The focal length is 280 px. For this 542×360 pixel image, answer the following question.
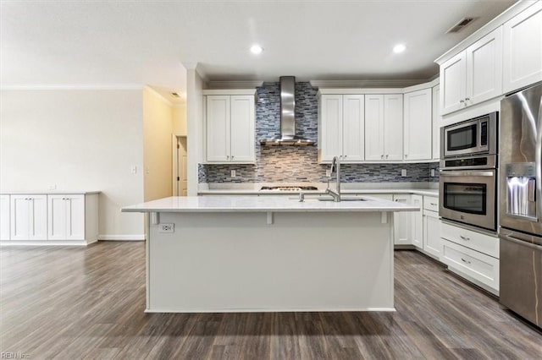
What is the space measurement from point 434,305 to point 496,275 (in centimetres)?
61

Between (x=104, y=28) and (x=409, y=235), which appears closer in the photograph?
(x=104, y=28)

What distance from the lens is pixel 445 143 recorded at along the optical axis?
3.17 metres

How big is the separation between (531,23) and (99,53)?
444 centimetres

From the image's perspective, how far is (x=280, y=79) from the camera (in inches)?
179

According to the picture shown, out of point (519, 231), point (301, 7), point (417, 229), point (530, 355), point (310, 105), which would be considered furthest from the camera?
point (310, 105)

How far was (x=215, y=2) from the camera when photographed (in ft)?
8.42

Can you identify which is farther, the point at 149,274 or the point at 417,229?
the point at 417,229

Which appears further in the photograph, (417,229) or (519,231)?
(417,229)

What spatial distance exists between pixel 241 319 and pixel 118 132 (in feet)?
13.5

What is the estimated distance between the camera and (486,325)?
82.9 inches

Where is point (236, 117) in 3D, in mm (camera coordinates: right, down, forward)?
(-534, -983, 4410)

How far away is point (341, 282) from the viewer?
91.4 inches

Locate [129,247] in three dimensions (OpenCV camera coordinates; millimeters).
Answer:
(-2273, 1079, 4535)

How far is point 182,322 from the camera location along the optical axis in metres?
2.18

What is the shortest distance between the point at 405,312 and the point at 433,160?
8.48 feet

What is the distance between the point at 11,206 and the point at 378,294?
551cm

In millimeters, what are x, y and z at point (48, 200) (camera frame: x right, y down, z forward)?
(-3549, 331, 4520)

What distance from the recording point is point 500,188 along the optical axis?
7.84 feet

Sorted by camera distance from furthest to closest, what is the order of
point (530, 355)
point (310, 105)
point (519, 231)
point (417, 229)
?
point (310, 105)
point (417, 229)
point (519, 231)
point (530, 355)

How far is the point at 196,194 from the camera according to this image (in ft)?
13.3

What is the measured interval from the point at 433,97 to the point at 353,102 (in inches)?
43.6

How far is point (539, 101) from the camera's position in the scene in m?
1.99
